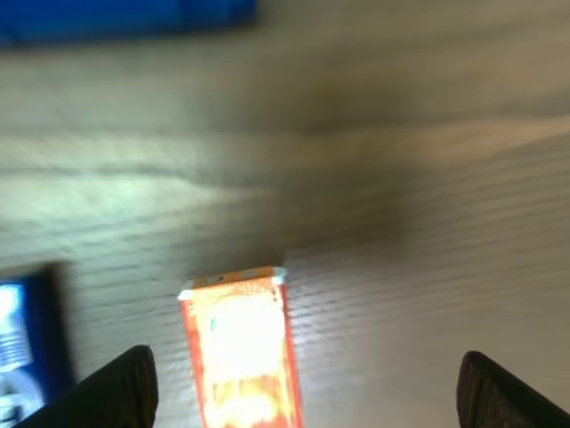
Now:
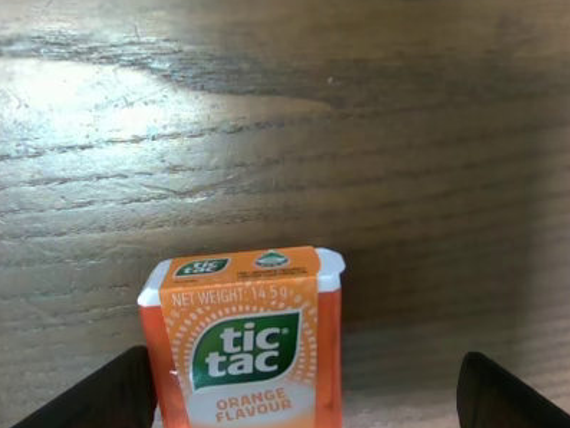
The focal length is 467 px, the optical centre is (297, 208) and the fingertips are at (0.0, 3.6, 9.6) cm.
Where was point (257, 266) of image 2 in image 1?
[240, 276]
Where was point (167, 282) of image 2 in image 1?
[194, 287]
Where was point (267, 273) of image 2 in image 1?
[245, 279]
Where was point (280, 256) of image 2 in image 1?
[252, 272]
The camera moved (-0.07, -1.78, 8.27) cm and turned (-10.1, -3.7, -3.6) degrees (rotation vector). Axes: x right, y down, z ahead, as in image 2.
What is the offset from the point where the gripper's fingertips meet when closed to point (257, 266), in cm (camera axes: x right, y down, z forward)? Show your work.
Match in image 1: (240, 276)
Lens distortion: small
Corrected for the turn = (240, 276) rotated by (10.1, 3.7, 3.6) degrees = (269, 190)
Disparity in y = 190 - 266 = -76 px
Pixels from centre = 190 - 208 = -18 px
Depth = (focal length × move down - pixels from centre × move ahead) / disparity = (467 × (-1.78) - (-18) × 8.27) / (-76) = (-831.26 - (-148.86)) / (-76) = -682.4 / (-76) = 9.0 cm
Right of the camera = (x - centre x) × depth / focal length = (257 - 297) × 9.0 / 467 = -0.8 cm
Down from the camera = (y - centre y) × depth / focal length = (266 - 208) × 9.0 / 467 = 1.1 cm
Offset = (right, down, depth) - fingertips = (-0.8, 1.1, 9.0) - (0.0, 3.6, 9.6) = (-0.8, -2.5, -0.6) cm
Between the fingers? no
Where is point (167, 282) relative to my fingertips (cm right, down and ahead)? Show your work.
Match in image 1: (194, 287)
Lens distortion: small
Corrected for the turn = (194, 287) rotated by (10.1, 3.7, 3.6) degrees = (224, 198)
Disparity in y = 198 - 282 = -84 px
Pixels from centre = 198 - 208 = -10 px
Depth = (focal length × move down - pixels from centre × move ahead) / disparity = (467 × (-1.78) - (-10) × 8.27) / (-84) = (-831.26 - (-82.7)) / (-84) = -748.56 / (-84) = 8.9 cm
Right of the camera = (x - centre x) × depth / focal length = (167 - 297) × 8.9 / 467 = -2.5 cm
Down from the camera = (y - centre y) × depth / focal length = (282 - 208) × 8.9 / 467 = 1.4 cm
Offset = (right, down, depth) - fingertips = (-2.5, 1.4, 8.9) - (0.0, 3.6, 9.6) = (-2.5, -2.2, -0.7) cm
Between the fingers? no
